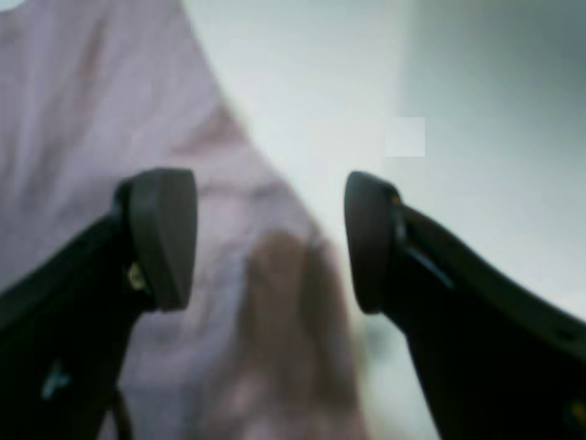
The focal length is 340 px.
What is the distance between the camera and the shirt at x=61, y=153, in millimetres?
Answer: 160 mm from the camera.
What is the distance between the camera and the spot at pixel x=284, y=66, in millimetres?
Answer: 165 mm from the camera.
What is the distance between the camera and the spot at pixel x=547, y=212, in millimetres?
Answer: 147 mm from the camera.
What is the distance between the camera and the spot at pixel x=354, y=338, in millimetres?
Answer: 140 mm from the camera.
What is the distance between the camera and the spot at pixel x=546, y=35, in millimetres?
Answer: 164 mm from the camera.
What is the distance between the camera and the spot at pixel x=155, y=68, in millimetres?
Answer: 167 mm from the camera.
